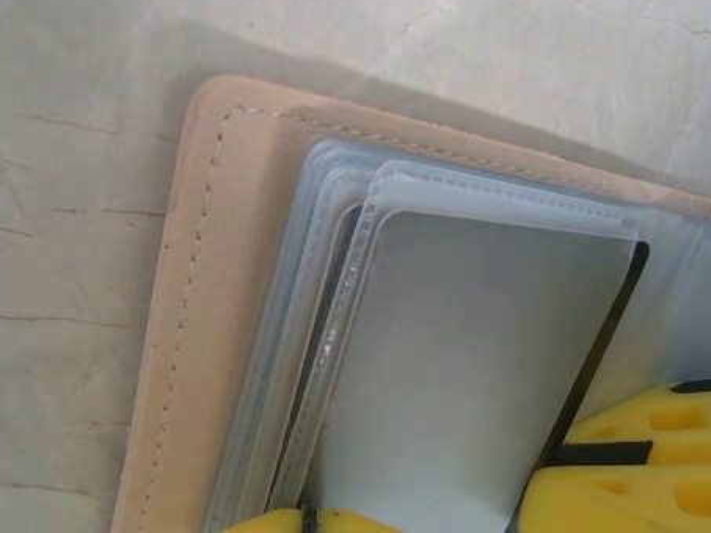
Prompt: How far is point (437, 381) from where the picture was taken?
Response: 10.3 cm

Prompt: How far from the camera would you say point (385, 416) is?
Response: 9.9 cm

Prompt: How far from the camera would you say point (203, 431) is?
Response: 8.5 cm

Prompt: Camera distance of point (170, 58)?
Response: 7.0 cm

